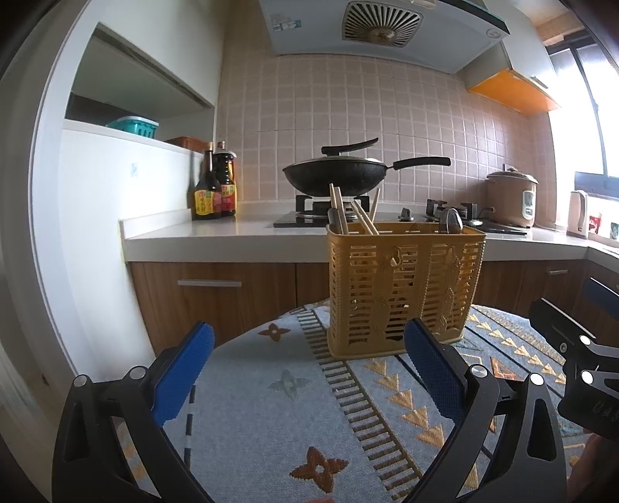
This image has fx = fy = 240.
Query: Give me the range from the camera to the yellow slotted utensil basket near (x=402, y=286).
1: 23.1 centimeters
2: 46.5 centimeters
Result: 1
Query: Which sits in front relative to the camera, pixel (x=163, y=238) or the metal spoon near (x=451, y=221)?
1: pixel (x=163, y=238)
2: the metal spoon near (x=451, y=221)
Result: 2
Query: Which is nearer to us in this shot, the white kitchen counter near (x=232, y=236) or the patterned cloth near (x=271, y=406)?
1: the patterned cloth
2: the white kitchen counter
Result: 1
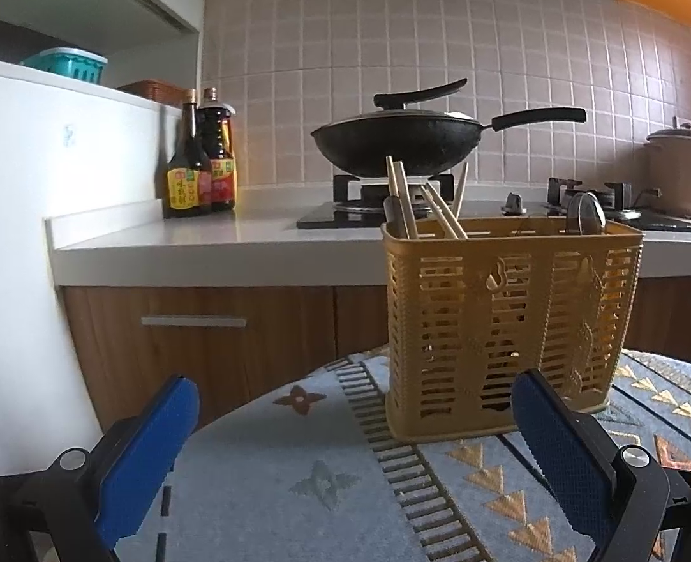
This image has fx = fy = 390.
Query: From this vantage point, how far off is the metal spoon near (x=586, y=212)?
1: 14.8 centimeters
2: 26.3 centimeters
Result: 2
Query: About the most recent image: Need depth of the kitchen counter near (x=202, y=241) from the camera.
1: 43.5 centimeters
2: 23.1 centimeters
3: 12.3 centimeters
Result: 1
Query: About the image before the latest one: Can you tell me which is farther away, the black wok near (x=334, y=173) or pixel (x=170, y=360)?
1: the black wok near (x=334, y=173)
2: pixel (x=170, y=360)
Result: 1
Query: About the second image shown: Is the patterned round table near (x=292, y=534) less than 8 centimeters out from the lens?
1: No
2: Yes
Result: 1
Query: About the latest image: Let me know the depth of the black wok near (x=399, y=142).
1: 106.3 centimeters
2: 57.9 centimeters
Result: 2
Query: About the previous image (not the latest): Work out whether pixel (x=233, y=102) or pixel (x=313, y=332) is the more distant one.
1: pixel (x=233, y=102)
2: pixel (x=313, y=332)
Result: 1
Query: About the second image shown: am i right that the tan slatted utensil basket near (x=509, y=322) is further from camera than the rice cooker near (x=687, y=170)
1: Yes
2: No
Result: 2
